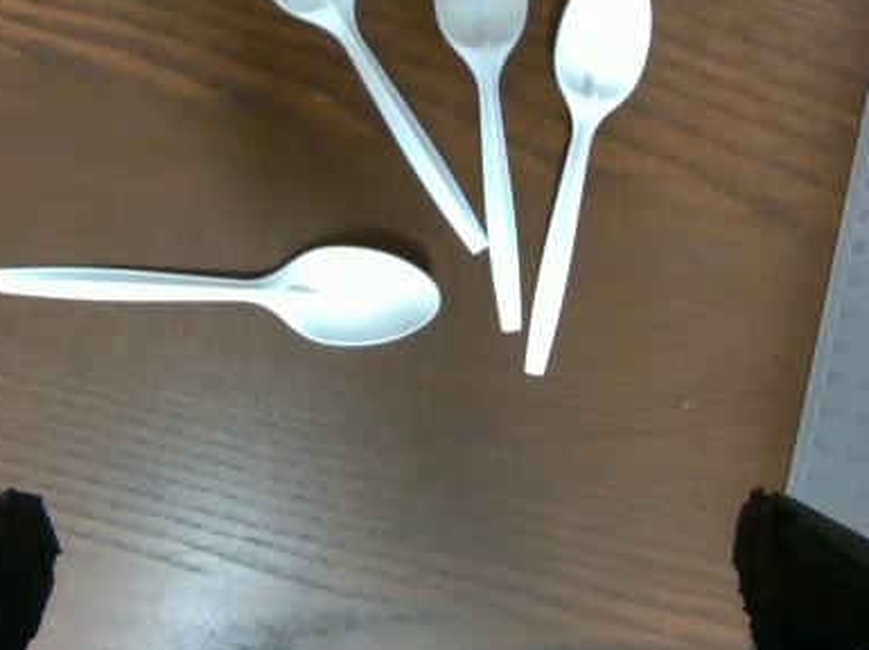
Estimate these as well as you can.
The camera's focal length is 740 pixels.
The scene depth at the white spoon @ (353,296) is 28cm.
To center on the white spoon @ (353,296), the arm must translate left.
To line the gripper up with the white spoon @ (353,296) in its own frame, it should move 1cm to the left and 6cm down.
